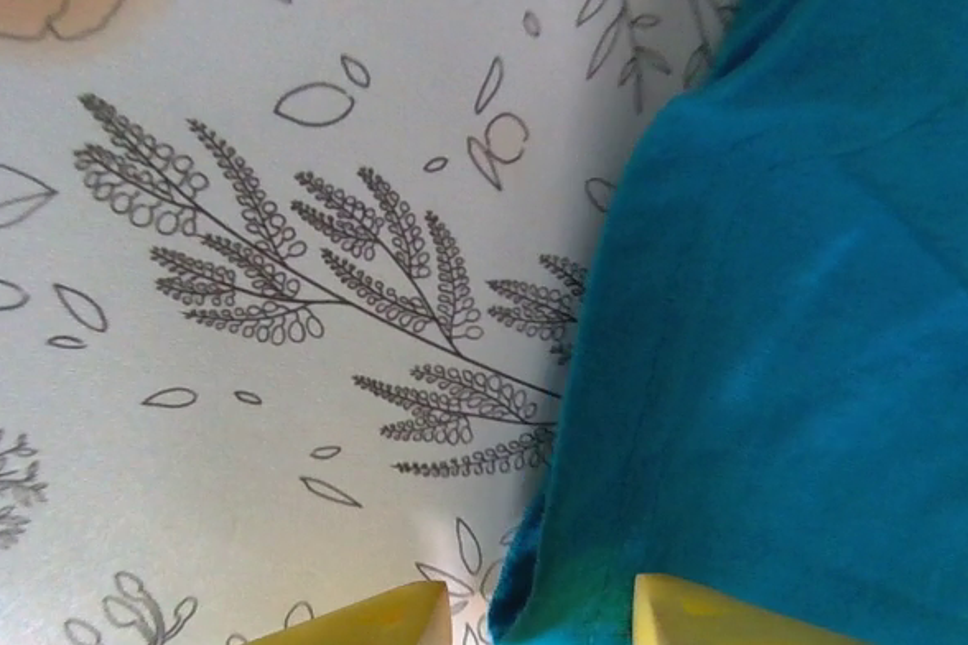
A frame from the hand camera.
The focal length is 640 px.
Input: The teal cloth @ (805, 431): how far in front of the fingers, along the direction the hand points? Answer in mm. Just the number.
Output: 23
Input: Give me the side offset to the teal cloth, measured from the fingertips. Answer in mm.
Output: 44 right
